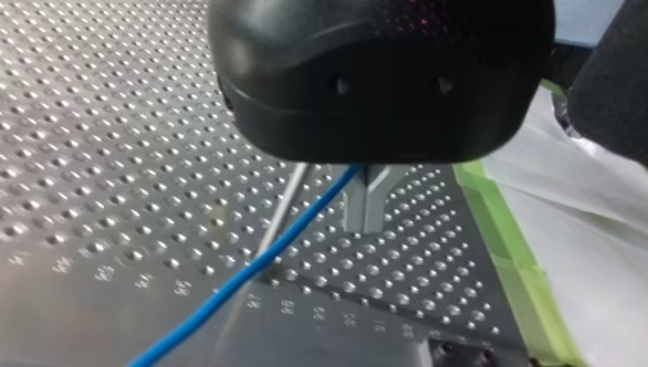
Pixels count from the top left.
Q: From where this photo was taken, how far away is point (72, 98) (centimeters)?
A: 33.4 cm
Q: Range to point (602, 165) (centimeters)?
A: 71.9 cm
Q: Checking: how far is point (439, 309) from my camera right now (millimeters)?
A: 317 mm
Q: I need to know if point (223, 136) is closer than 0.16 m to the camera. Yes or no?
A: no
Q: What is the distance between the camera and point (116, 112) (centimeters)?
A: 34.1 cm
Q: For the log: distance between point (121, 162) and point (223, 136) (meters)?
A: 0.086 m
